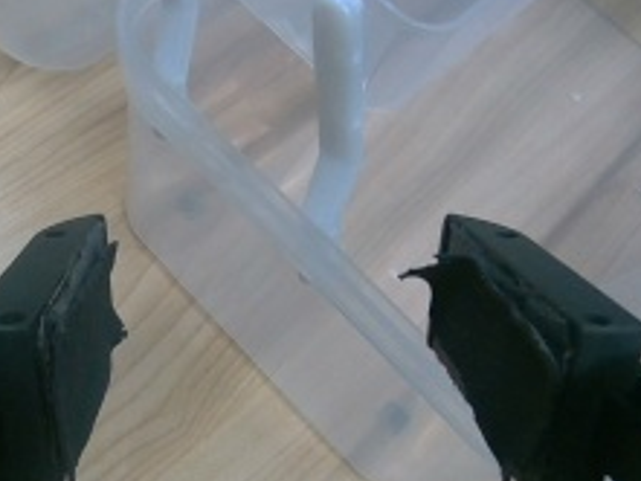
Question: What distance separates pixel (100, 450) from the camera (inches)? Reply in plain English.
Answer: Seen from the camera, pixel (100, 450) lies at a depth of 8.4 inches.

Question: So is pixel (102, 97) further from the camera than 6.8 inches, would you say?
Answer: yes

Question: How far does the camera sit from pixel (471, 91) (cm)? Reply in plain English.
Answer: From the viewpoint of this photo, pixel (471, 91) is 34.2 centimetres away.

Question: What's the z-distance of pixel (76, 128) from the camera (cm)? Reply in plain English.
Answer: Pixel (76, 128) appears at a camera distance of 26.5 centimetres.

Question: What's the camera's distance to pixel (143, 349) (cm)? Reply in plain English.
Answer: In camera coordinates, pixel (143, 349) has a depth of 23.3 centimetres.

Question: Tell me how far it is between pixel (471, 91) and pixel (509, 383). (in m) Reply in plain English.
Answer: The distance of pixel (471, 91) from pixel (509, 383) is about 0.274 metres.

